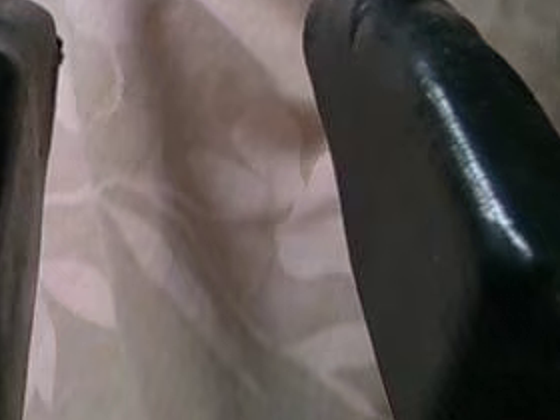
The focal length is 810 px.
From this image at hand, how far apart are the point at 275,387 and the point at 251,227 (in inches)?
1.23

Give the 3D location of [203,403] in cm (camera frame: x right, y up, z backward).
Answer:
(-1.4, -3.3, -14.2)

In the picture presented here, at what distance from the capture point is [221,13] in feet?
0.614

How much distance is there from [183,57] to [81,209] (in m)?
0.039

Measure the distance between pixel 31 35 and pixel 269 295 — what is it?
8.1 cm

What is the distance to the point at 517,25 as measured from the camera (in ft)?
0.659

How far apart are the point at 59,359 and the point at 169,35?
71mm

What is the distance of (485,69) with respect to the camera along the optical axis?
0.072 meters

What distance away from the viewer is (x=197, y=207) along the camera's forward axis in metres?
0.159

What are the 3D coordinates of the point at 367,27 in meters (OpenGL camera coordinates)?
(0.009, 0.019, -0.083)

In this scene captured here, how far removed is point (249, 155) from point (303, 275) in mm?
28

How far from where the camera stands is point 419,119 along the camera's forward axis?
6.9 centimetres

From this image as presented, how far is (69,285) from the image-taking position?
0.158m

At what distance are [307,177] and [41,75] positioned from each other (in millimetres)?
88

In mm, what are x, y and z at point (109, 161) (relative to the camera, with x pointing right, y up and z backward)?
(-35, 10, -164)

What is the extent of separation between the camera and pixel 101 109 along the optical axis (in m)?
0.165

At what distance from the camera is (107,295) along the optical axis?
0.508 ft

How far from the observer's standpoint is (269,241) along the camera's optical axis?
0.519 feet
